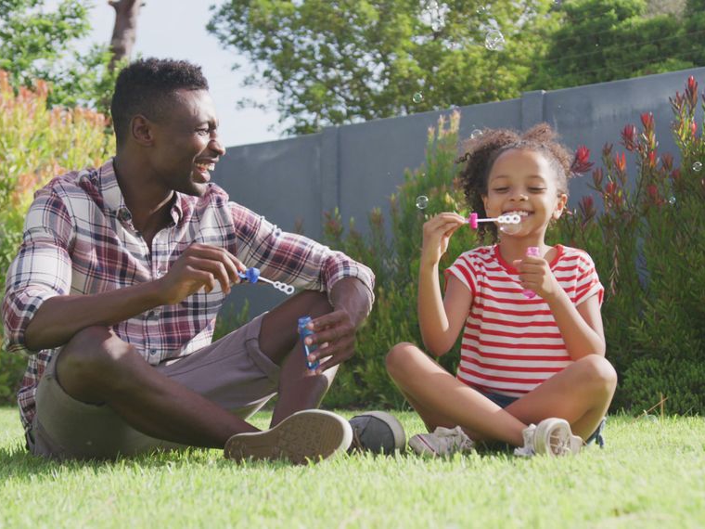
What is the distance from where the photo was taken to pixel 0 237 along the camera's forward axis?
8229 millimetres

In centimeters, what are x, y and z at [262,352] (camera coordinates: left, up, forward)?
(29, -28, 335)

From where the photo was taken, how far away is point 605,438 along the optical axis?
3.61 meters

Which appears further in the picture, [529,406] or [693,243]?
[693,243]

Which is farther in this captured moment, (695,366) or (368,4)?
(368,4)

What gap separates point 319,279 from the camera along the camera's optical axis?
349cm

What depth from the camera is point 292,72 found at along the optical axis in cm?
2613

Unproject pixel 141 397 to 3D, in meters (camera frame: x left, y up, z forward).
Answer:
(0.59, -0.37, 2.89)

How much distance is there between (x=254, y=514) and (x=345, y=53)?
24252mm

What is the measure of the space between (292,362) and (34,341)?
0.77 m

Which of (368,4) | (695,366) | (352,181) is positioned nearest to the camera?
(695,366)

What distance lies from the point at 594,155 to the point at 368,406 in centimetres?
227

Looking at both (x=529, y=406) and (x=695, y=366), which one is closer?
(x=529, y=406)

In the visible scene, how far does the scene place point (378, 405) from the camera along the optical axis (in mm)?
6763

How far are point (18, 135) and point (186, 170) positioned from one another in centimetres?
557

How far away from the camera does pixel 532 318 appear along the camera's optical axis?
3.26m

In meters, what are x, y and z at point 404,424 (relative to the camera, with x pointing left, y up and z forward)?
(-0.24, -0.74, 4.78)

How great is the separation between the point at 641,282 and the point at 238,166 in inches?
207

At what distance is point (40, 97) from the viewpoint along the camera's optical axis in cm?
868

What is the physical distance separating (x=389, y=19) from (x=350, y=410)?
19.8m

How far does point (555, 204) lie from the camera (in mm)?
3466

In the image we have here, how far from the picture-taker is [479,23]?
26.1 m

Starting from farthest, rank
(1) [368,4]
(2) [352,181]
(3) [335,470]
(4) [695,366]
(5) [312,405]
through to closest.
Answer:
(1) [368,4], (2) [352,181], (4) [695,366], (5) [312,405], (3) [335,470]
